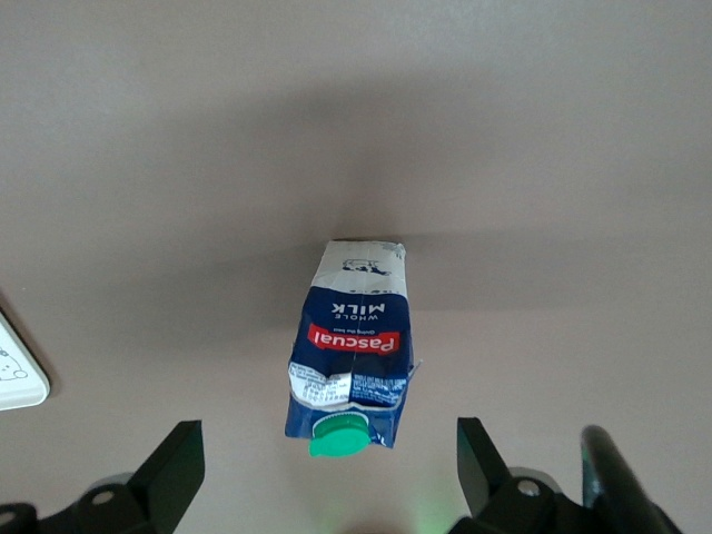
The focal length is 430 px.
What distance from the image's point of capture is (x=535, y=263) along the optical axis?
402 millimetres

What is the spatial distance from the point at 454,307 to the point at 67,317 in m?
0.436

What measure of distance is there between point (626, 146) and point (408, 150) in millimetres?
177

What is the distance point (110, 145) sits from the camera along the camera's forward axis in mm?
394

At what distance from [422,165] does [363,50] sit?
10.3cm

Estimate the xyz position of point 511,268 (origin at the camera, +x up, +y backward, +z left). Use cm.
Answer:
(0.0, -40.7, -14.4)

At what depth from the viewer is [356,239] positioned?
1.348 feet

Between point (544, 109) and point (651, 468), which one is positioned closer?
point (544, 109)

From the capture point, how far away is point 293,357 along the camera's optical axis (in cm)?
24.1

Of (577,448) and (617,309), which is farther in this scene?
(577,448)

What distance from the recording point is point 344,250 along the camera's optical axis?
1.257 feet

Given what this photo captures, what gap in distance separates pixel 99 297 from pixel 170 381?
128 mm

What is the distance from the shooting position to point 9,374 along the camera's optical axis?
1.706ft

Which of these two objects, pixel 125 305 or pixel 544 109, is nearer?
pixel 544 109

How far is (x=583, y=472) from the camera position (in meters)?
0.121

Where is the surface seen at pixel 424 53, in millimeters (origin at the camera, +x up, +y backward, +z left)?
(168, -334, -51)

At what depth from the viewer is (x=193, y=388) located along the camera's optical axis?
0.520m

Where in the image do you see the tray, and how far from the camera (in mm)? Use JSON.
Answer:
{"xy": [17, 377], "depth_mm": 523}

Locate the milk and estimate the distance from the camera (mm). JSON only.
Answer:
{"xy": [354, 339], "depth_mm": 262}
